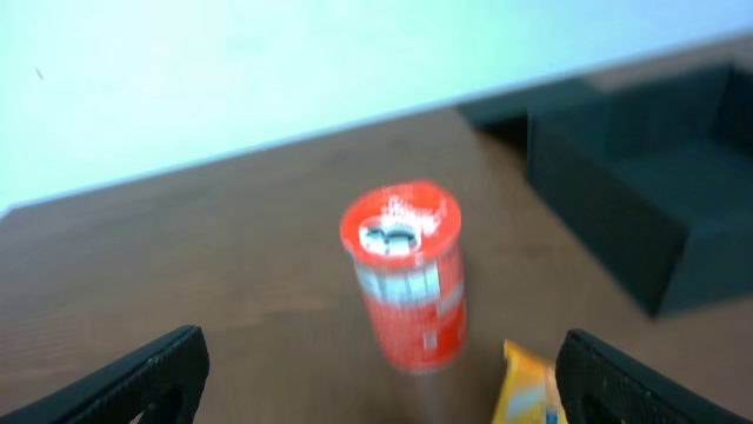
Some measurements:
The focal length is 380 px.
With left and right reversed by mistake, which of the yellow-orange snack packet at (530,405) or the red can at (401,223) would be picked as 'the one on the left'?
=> the yellow-orange snack packet
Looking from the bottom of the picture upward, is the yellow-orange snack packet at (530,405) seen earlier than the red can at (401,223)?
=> yes
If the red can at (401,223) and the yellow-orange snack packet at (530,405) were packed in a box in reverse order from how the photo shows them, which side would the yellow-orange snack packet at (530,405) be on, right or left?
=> left
